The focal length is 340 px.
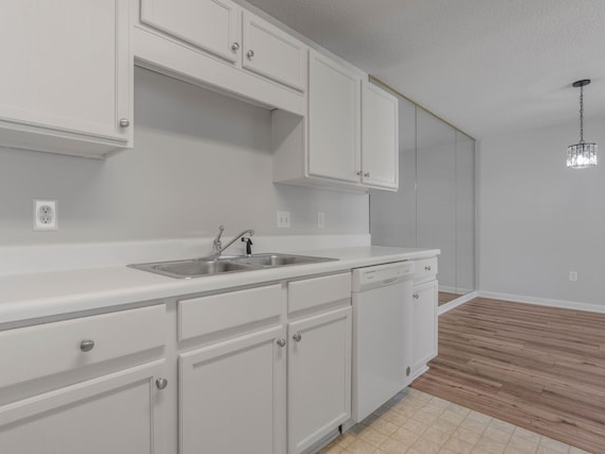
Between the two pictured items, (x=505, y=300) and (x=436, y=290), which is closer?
(x=436, y=290)

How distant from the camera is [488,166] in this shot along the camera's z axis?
4.90 m

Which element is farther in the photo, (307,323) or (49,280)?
(307,323)

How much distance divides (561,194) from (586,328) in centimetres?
173

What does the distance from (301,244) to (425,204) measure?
7.00ft

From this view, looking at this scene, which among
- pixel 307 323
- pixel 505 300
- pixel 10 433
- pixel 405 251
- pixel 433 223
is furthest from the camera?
pixel 505 300

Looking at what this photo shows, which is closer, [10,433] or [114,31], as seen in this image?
[10,433]

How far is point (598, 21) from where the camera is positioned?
214 cm

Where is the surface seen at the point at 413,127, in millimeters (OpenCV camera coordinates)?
(1185, -1071, 3623)

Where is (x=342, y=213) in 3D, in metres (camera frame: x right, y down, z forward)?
(0.32, -0.11, 2.67)

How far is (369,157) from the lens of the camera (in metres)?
2.38

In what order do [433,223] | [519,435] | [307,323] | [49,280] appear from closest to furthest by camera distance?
[49,280] < [307,323] < [519,435] < [433,223]

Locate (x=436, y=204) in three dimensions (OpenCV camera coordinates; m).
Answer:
(1.61, -0.27, 4.06)

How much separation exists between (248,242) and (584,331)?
3622mm

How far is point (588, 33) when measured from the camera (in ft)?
7.41

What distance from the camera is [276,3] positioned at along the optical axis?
1955mm

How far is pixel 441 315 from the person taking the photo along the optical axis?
13.0ft

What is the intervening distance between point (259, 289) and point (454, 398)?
5.26ft

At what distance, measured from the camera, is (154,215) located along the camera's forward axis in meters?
1.59

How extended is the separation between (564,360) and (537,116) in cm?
279

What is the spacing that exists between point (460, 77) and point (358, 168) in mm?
1494

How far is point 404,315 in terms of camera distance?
6.65 ft

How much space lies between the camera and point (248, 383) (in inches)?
48.8
